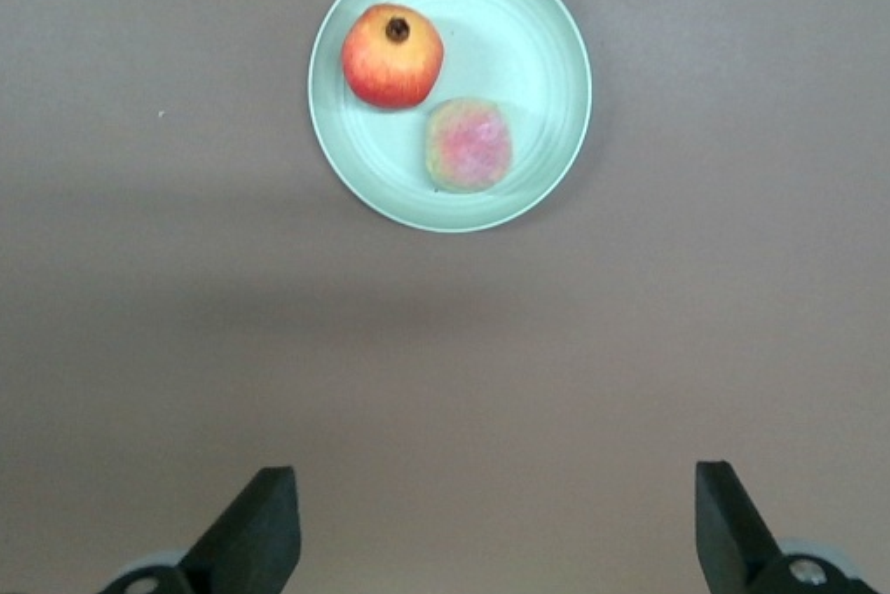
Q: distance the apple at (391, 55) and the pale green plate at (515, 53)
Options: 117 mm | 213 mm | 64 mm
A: 117 mm
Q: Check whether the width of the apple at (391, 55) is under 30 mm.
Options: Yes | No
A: No
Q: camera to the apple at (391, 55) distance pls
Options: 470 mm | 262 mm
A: 470 mm
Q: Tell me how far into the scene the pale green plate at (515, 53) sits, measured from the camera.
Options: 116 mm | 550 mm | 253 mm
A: 550 mm
